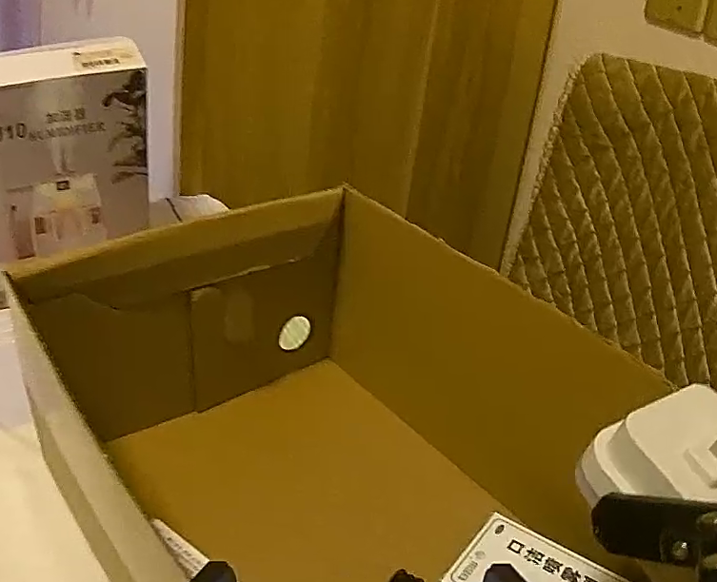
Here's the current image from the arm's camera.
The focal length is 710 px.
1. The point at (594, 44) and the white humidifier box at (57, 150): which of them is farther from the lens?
the point at (594, 44)
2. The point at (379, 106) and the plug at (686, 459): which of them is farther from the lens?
the point at (379, 106)
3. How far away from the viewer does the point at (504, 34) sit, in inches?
The point at (504, 34) sits about 33.7 in away.
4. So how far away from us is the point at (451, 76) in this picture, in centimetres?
About 84.0 cm from the camera.
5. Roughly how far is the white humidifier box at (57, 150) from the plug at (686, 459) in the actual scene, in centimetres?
45.1 cm or so.
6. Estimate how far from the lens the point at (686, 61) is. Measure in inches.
Maybe 29.0 in.
